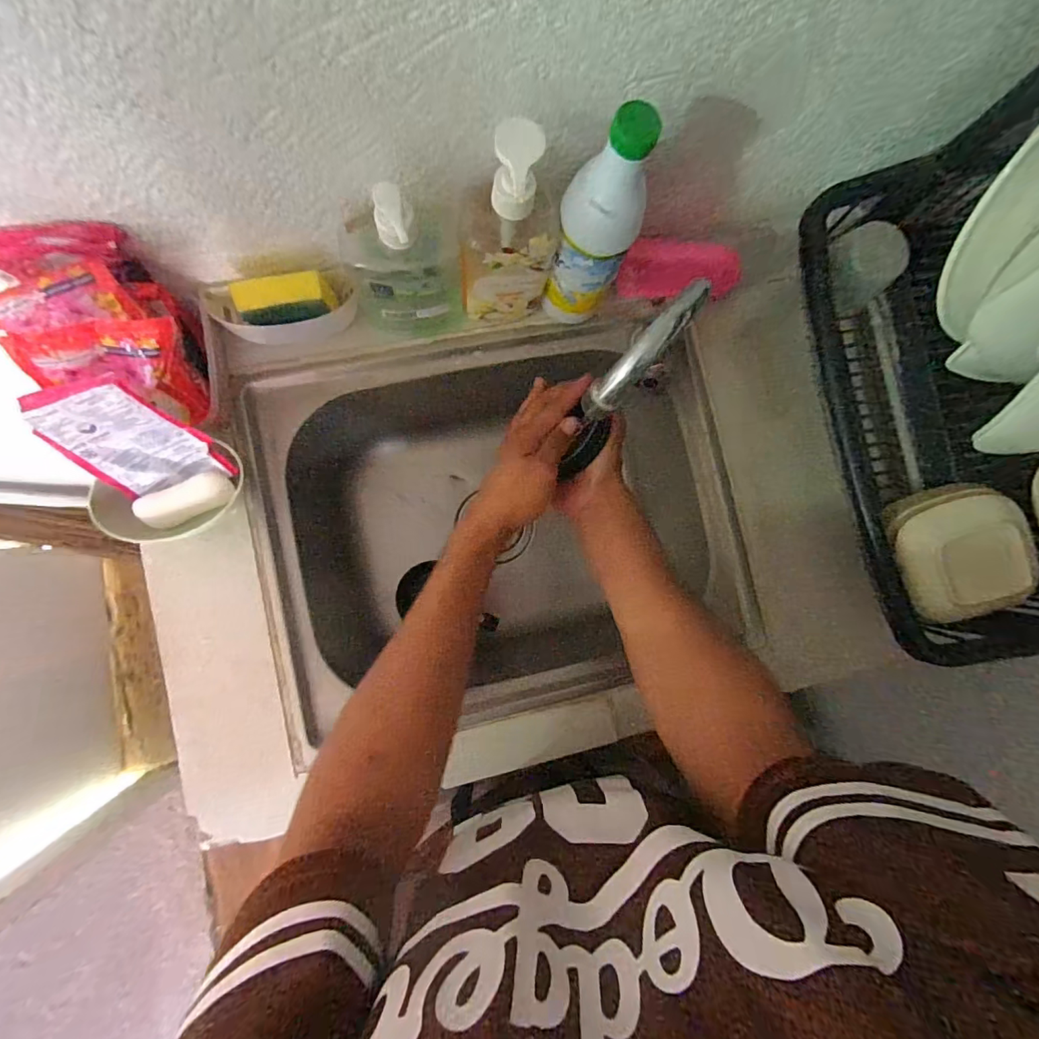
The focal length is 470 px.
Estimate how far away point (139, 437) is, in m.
0.37
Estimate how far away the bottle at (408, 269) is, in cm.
41.3
